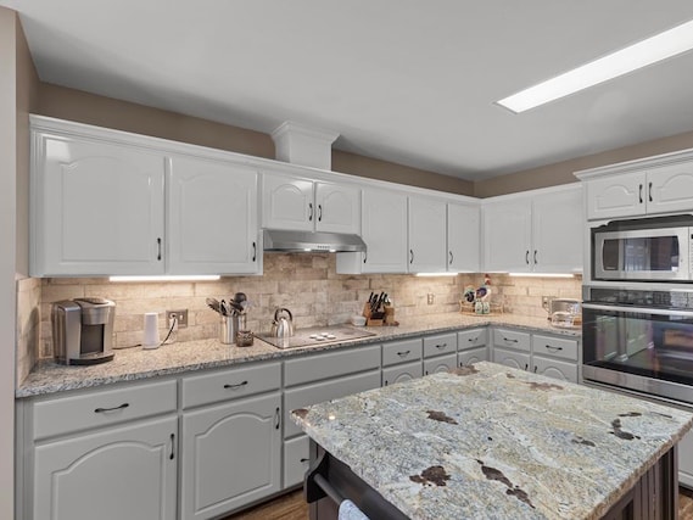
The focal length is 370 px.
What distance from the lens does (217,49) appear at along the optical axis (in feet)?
6.11

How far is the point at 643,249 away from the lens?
2.51m

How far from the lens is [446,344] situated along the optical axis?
327 cm

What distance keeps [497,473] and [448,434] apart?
24 cm

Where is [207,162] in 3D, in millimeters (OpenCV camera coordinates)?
(-890, -627, 2408)

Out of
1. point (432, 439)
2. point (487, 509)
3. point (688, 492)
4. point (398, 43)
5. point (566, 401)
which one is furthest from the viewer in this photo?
point (688, 492)

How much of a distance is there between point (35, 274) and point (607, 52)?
3.02 meters

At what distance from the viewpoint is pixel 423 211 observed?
3577 millimetres

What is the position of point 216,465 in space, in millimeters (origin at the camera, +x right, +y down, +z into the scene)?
(-737, 1170, 2122)

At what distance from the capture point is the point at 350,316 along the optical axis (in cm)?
345

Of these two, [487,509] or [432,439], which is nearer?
[487,509]

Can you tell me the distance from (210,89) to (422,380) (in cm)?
208

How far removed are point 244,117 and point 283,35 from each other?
1.03 m

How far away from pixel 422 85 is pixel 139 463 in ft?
8.46

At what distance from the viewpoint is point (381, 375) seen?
2.82 metres

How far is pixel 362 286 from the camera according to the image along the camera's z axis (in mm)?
3565

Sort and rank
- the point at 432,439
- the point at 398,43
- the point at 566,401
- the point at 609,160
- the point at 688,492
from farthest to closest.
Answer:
the point at 609,160, the point at 688,492, the point at 398,43, the point at 566,401, the point at 432,439

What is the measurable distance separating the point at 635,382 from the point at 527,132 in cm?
202

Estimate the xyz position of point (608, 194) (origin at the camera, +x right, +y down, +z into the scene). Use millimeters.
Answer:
(1993, -499, 2722)

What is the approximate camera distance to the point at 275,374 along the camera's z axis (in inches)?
91.9

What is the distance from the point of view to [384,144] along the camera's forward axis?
3220 millimetres

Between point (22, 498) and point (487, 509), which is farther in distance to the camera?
point (22, 498)

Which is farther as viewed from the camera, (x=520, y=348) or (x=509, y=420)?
(x=520, y=348)
